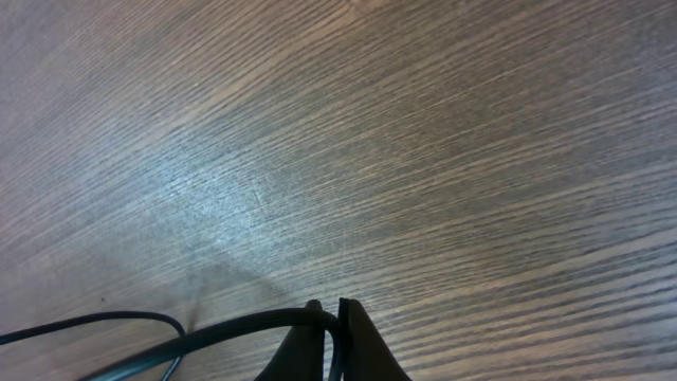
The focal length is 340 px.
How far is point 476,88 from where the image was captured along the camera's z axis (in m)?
0.14

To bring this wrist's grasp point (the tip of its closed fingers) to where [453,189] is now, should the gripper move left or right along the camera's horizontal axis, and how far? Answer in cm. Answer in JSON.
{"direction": "right", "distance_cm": 4.9}

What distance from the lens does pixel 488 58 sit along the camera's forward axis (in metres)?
0.13

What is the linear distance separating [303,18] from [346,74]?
0.109ft

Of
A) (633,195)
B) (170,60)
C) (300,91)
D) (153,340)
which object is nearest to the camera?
(633,195)

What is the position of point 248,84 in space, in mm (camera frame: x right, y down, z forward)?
(-42, -51, 166)

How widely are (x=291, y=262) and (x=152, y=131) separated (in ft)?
0.34

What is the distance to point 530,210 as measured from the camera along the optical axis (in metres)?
0.13

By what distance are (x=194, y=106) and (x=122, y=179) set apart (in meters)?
0.07

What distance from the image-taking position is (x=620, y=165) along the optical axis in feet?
0.40

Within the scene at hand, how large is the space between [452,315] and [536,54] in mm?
110

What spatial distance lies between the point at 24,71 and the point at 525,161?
0.29 m

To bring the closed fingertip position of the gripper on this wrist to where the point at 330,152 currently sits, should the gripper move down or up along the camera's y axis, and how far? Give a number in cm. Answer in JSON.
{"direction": "up", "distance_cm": 5.1}

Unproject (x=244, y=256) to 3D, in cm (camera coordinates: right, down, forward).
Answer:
(-4.6, 3.4, 17.6)

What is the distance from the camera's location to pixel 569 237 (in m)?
0.13

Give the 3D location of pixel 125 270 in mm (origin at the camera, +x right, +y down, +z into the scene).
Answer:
(-125, 48, 203)

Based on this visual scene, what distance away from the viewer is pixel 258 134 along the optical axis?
0.17 m

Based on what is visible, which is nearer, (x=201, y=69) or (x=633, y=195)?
(x=633, y=195)

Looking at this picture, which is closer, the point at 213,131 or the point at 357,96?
the point at 357,96

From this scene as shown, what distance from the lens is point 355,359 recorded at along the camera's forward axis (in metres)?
0.06

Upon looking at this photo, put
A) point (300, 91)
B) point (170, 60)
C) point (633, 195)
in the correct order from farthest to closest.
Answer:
1. point (170, 60)
2. point (300, 91)
3. point (633, 195)

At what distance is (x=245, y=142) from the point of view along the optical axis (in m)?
0.17

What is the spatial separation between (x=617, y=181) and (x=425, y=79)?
3.14 inches

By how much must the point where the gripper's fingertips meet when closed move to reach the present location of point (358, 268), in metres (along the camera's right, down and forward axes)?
(0.011, 0.001, 0.063)

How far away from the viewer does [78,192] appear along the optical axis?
8.20 inches

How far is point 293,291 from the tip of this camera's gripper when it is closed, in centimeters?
7.9

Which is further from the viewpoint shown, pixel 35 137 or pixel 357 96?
pixel 35 137
